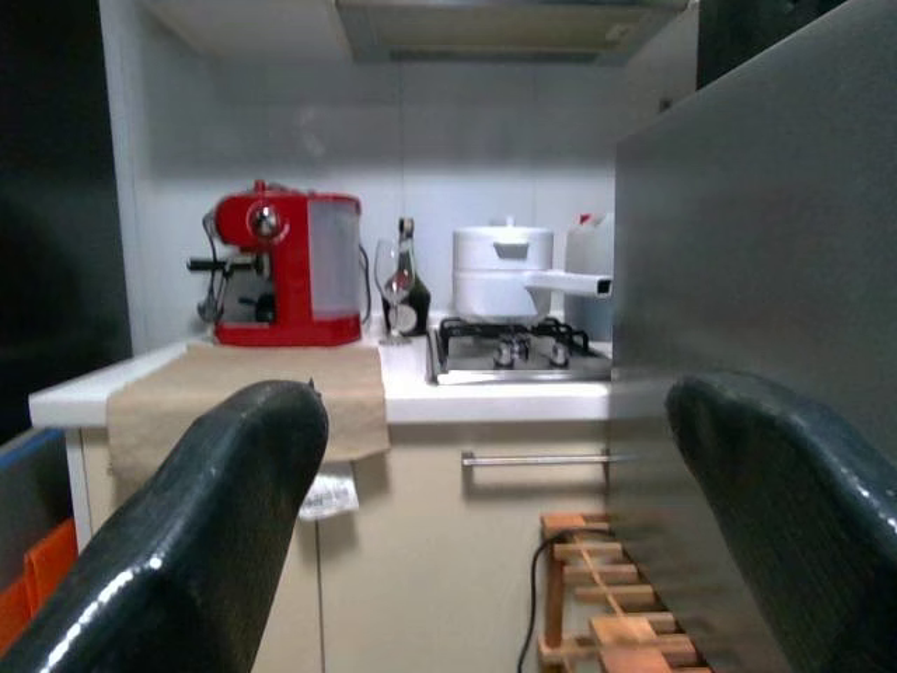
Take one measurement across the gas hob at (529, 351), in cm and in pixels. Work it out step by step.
True size ≈ 25.0 cm
Opposite edges: (429, 351), (592, 351)
Apparent size = 592 − 429 = 163 px
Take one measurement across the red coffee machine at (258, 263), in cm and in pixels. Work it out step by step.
True size ≈ 29.9 cm
Opposite edges: (188, 263), (358, 263)
Apparent size = 358 − 188 = 170 px
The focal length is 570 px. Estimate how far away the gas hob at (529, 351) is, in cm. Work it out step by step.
Depth = focal length × true size ÷ apparent size = 570 × 25.0 ÷ 163 = 87.4 cm
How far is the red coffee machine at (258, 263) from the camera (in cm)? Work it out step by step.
Depth = focal length × true size ÷ apparent size = 570 × 29.9 ÷ 170 = 100.3 cm
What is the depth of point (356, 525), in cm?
68.9
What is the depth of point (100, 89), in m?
1.01
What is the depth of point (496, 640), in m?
0.73
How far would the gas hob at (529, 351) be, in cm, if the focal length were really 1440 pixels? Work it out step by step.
Depth = focal length × true size ÷ apparent size = 1440 × 25.0 ÷ 163 = 220.9 cm
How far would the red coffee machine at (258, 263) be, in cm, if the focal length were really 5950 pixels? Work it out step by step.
Depth = focal length × true size ÷ apparent size = 5950 × 29.9 ÷ 170 = 1046.5 cm
